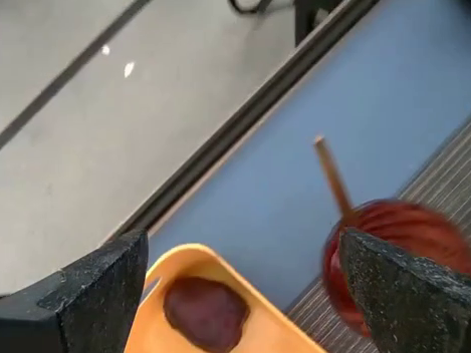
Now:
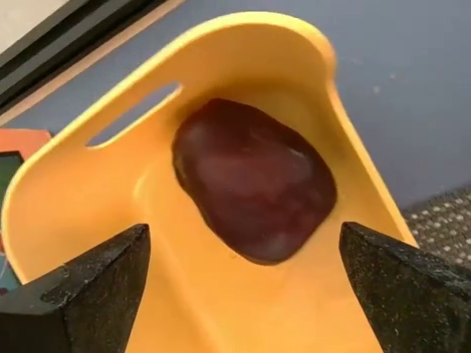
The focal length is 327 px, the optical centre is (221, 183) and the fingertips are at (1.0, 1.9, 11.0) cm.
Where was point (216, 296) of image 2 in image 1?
out of view
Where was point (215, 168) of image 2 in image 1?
[185, 310]
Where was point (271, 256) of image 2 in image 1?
[225, 347]
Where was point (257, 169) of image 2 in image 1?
[204, 304]
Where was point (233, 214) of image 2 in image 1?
[198, 331]
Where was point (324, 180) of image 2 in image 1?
[234, 297]
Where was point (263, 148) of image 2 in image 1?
[204, 293]
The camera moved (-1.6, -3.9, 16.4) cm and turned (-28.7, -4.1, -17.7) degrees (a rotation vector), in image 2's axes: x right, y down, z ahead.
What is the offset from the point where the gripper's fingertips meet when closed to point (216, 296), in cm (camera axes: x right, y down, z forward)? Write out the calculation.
In image 1: out of view, so can't triangulate
Depth: about 19.6 cm
Right of the camera = (x - centre x) * depth / focal length = (216 - 221) * 19.6 / 327 = -0.3 cm
Down from the camera = (y - centre y) * depth / focal length = (296 - 183) * 19.6 / 327 = 6.8 cm
Offset = (right, down, depth) - fingertips = (-0.3, 6.8, 19.6) - (1.0, 1.9, 11.0) = (-1.3, 4.9, 8.6) cm
Between the fingers? no
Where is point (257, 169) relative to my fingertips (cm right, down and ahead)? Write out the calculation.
In image 1: (204, 304)
Lens distortion: small
Corrected for the turn = (204, 304) rotated by (28.7, 4.1, 17.7) degrees = (218, 130)
Parallax in x = 218 - 257 = -39 px
Pixels from centre = 218 - 221 = -3 px
Depth = (focal length * move right - pixels from centre * move ahead) / parallax = (327 * (-1.6) - (-3) * 16.4) / (-39) = (-523.2 - (-49.2)) / (-39) = -474 / (-39) = 12.2 cm
Right of the camera = (x - centre x) * depth / focal length = (257 - 221) * 12.2 / 327 = 1.3 cm
Down from the camera = (y - centre y) * depth / focal length = (169 - 183) * 12.2 / 327 = -0.5 cm
Offset = (right, down, depth) - fingertips = (1.3, -0.5, 12.2) - (1.0, 1.9, 11.0) = (0.3, -2.4, 1.2) cm
Between the fingers? no
